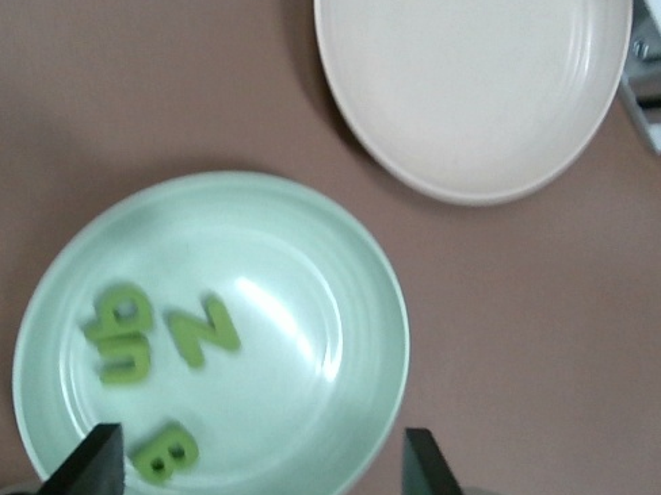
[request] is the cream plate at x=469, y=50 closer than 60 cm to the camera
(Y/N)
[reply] Y
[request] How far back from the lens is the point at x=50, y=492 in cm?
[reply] Around 11.3 cm.
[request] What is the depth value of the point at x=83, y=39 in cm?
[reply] That's 23.2 cm.
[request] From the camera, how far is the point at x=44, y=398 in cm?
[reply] Somewhere near 23.1 cm.
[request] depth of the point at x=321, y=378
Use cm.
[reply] I'd say 29.8 cm.
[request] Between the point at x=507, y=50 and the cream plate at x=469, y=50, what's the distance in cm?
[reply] 2.6 cm or so.
